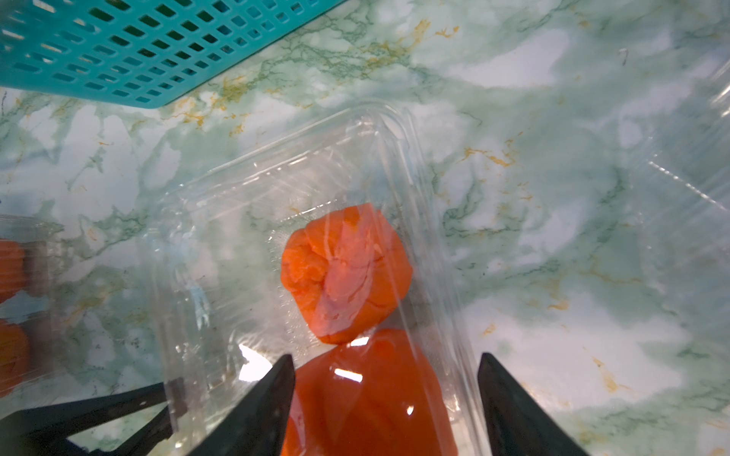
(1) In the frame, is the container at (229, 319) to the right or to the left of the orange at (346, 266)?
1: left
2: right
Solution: 1
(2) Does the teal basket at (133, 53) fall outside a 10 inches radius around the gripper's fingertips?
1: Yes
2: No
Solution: 2
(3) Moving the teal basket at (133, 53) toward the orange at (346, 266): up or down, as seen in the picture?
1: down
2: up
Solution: 1
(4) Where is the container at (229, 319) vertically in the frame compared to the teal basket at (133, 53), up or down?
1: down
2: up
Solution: 1
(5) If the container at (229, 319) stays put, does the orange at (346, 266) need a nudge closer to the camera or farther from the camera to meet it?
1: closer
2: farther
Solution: 2
